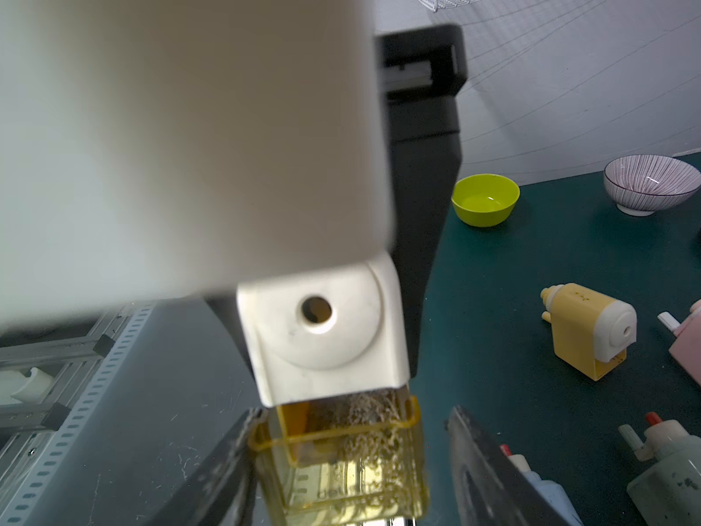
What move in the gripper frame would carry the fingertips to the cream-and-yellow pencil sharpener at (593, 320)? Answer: It's 0.237 m to the right, 0.097 m down and 0.176 m forward.
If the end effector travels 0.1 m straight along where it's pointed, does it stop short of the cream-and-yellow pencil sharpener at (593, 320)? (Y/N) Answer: Y
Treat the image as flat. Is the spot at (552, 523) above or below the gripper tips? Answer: The spot at (552, 523) appears below the gripper tips in the image.
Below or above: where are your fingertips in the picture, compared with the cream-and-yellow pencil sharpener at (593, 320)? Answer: The fingertips appear below the cream-and-yellow pencil sharpener at (593, 320) in the picture.
